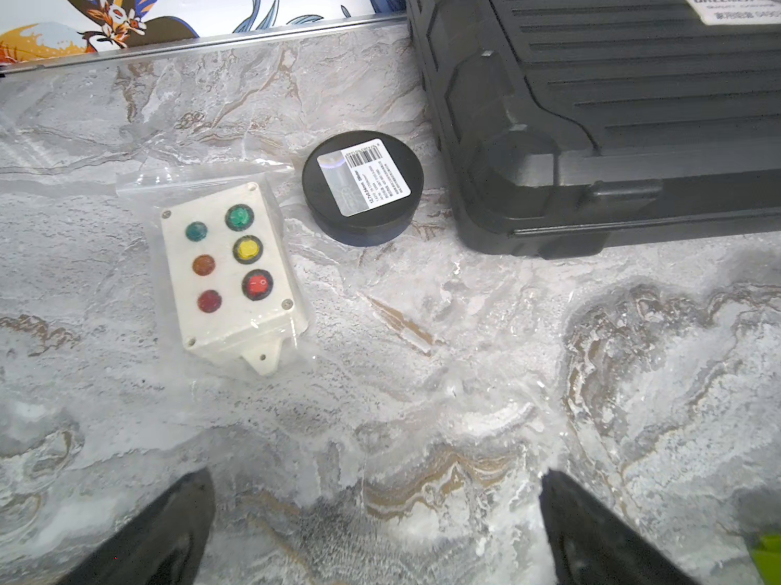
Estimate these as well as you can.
[INFO] the black ribbed plastic case at pixel (667, 108) left-right relation to gripper: Right
[INFO] the black round puck at pixel (361, 185) in-plane fingertip correction: 10 mm left; 44 mm up
[INFO] TCP approach distance the black ribbed plastic case at pixel (667, 108): 148 mm
[INFO] the black round puck at pixel (361, 185) depth from viewpoint: 234 mm
